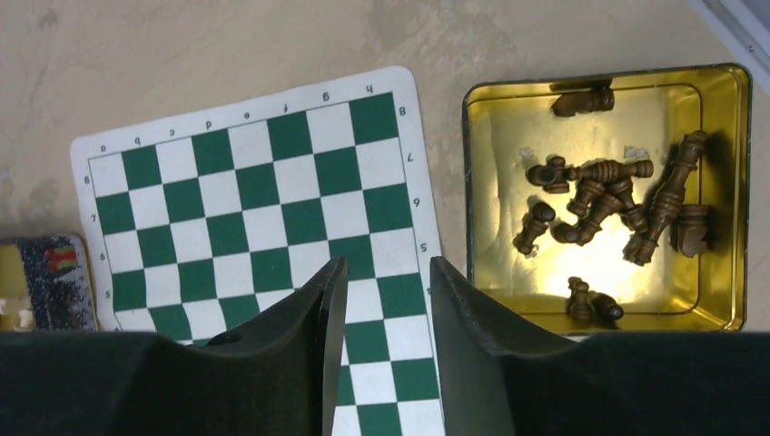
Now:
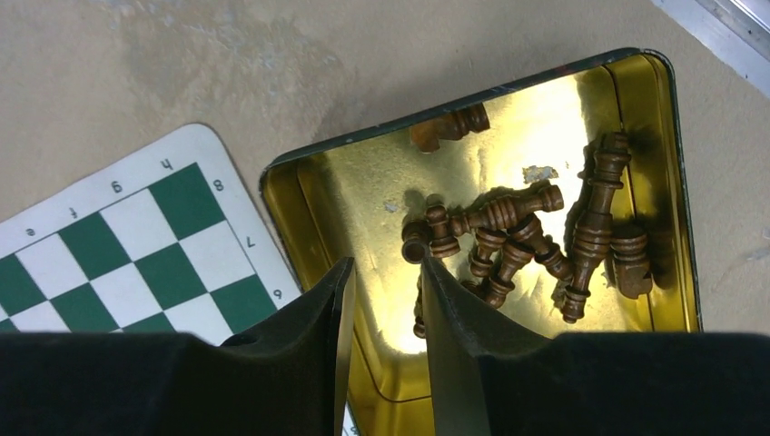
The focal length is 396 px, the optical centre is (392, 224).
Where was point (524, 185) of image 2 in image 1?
[623, 159]
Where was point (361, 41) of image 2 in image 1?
[534, 39]
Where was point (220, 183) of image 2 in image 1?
[403, 110]
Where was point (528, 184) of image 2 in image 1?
[625, 159]
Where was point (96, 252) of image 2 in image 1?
[289, 140]
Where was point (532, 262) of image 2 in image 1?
[617, 213]
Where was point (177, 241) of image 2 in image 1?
[354, 145]
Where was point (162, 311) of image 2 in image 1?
[320, 197]
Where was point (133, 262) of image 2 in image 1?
[313, 153]
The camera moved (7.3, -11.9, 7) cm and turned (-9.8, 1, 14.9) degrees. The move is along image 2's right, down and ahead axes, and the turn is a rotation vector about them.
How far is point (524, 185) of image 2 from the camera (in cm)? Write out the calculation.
Same point in image 1: (623, 159)
Lens distortion: small
Without the rotation = (623, 159) rotated by (9.8, -1, -14.9) degrees = (592, 28)
Disparity in y = 28 − 185 = -157 px
Pixels from centre = 28 − 224 = -196 px
Depth = (focal length × move down − pixels from centre × move ahead) ÷ disparity = (396 × (-11.9) − (-196) × 7) ÷ (-157) = (-4712.4 − (-1372)) ÷ (-157) = -3340.4 ÷ (-157) = 21.3 cm
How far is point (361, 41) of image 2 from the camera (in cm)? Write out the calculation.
Same point in image 1: (534, 39)
Lens distortion: small
Without the rotation = (534, 39) rotated by (9.8, -1, -14.9) degrees = (475, -84)
Disparity in y = -84 − 41 = -125 px
Pixels from centre = -84 − 224 = -308 px
Depth = (focal length × move down − pixels from centre × move ahead) ÷ disparity = (396 × (-11.9) − (-308) × 7) ÷ (-125) = (-4712.4 − (-2156)) ÷ (-125) = -2556.4 ÷ (-125) = 20.5 cm
